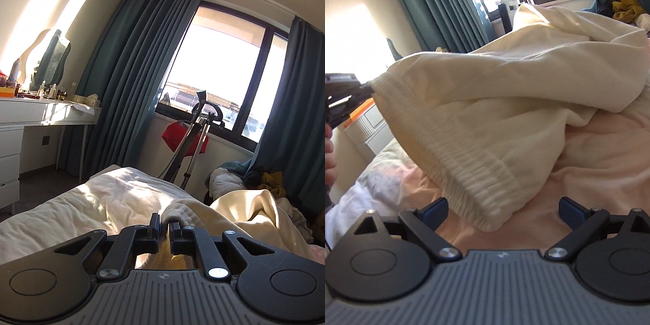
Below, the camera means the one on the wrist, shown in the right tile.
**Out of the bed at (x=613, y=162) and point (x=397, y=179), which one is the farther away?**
Point (x=397, y=179).

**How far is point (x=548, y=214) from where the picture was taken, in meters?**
The depth is 0.168 meters.

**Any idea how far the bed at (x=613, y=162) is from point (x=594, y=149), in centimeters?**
Looks like 3.1 centimeters.

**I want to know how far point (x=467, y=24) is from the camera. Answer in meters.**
Its depth is about 1.396 meters.

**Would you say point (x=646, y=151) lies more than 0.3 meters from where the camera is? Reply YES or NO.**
NO

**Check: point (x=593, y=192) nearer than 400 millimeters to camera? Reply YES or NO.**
YES

